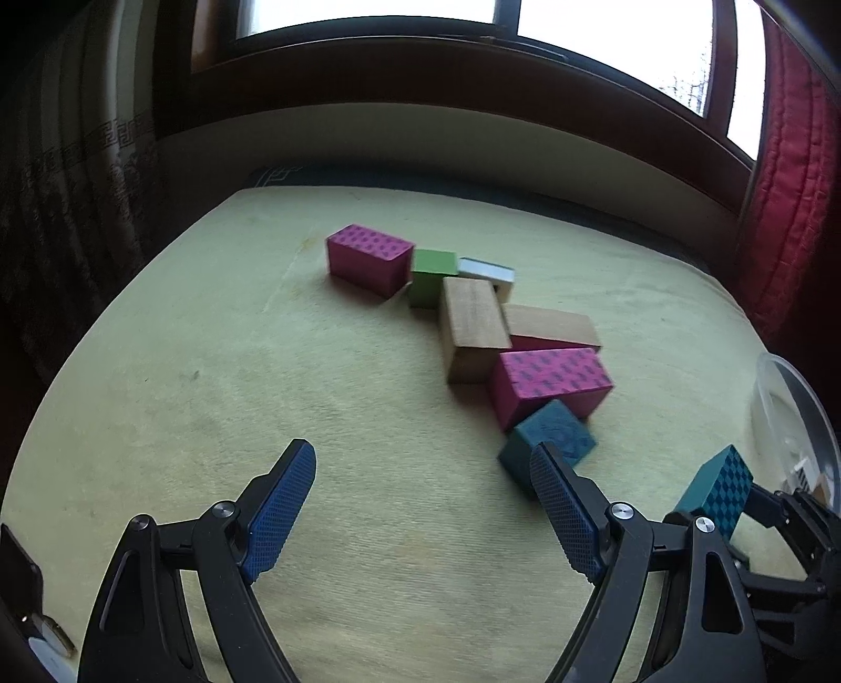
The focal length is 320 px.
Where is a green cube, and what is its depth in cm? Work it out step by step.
Pixel: (430, 266)
Edges: (429, 308), (437, 250)
Size in the image = √((437 − 429)² + (308 − 250)²) = 59 px
Actual size ≈ 4.0 cm
Depth = focal length × actual size ÷ size in the image = 320 × 4.0 ÷ 59 = 21.7 cm
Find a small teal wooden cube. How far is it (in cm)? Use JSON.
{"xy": [553, 423], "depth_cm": 12.9}
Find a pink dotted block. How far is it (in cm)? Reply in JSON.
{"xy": [372, 259], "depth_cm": 20.4}
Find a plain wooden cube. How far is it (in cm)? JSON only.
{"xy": [474, 335], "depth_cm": 16.0}
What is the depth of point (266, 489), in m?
0.08
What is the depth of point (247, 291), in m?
0.21
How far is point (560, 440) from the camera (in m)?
0.12
